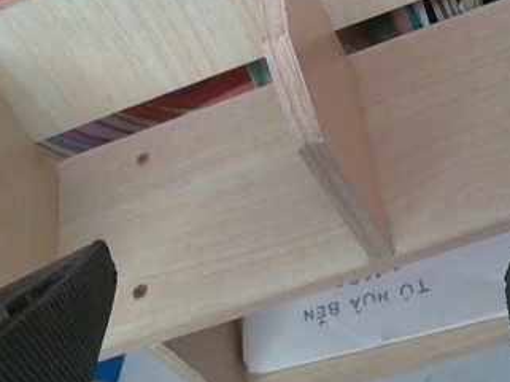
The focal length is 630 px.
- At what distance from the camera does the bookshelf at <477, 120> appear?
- 32.4 cm or so.
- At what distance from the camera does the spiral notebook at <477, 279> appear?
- 39.1 cm or so.
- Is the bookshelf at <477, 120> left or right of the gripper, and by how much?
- Probably 8.3 cm to the right.
